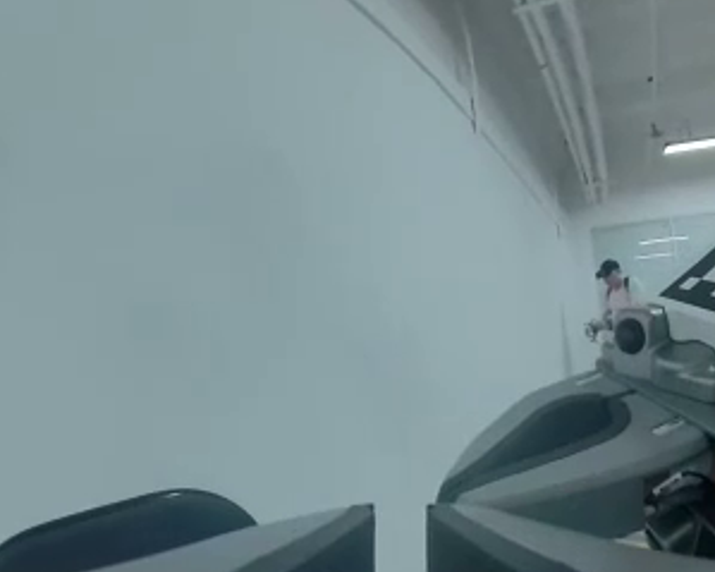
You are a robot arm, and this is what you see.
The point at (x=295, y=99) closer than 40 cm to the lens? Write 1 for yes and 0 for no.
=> 0
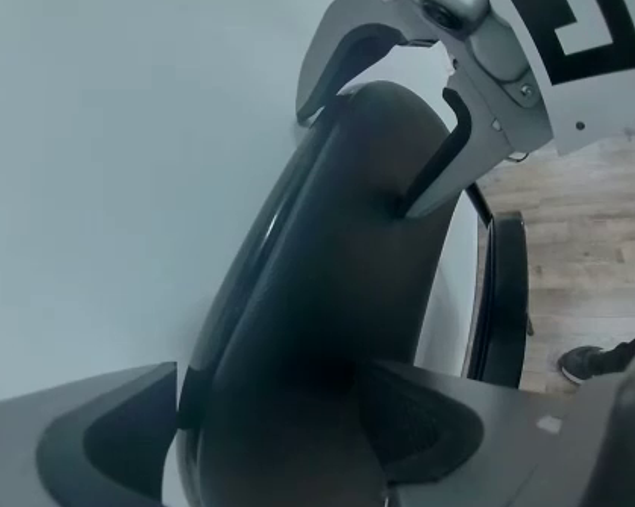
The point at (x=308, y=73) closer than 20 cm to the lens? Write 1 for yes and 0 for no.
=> 1
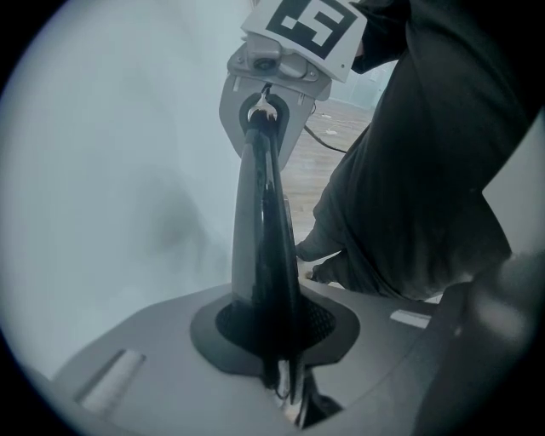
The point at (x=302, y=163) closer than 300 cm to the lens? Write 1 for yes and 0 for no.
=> 1
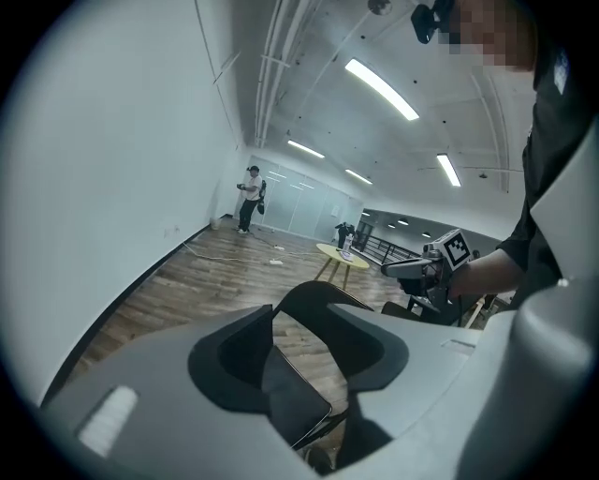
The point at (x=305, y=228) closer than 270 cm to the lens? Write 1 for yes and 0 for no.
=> 0
